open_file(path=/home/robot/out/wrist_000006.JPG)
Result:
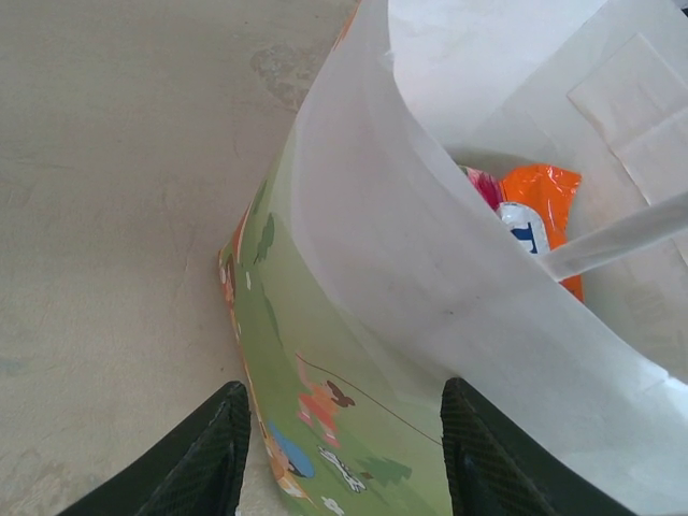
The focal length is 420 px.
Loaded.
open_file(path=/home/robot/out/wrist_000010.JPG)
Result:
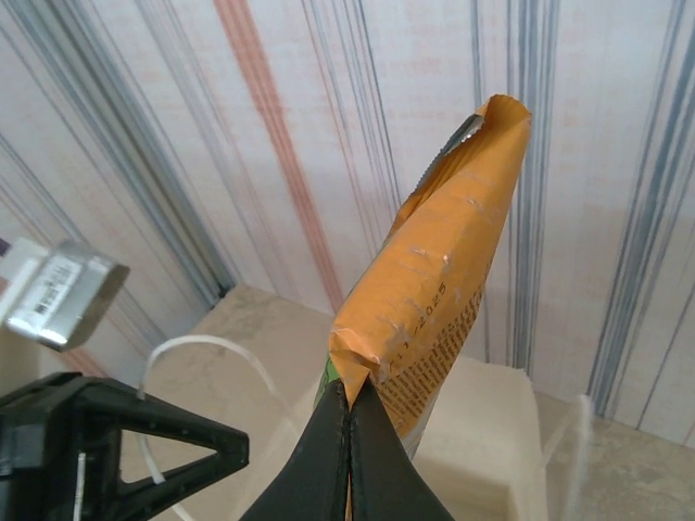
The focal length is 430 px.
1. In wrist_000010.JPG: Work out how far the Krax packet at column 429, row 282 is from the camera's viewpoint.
97 millimetres
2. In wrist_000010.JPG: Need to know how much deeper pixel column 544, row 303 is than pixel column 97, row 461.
238 millimetres
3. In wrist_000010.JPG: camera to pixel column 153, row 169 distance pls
660 millimetres
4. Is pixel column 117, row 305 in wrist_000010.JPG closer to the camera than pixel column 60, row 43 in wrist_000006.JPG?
No
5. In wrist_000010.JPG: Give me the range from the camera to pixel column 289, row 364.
634 millimetres
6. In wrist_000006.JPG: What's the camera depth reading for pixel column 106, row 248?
280 millimetres
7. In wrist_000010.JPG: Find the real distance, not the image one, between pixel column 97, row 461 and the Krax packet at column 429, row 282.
167 millimetres
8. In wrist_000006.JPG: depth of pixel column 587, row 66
197 millimetres
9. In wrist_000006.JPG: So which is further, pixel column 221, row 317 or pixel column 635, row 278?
Pixel column 221, row 317
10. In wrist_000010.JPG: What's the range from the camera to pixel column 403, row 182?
417 millimetres
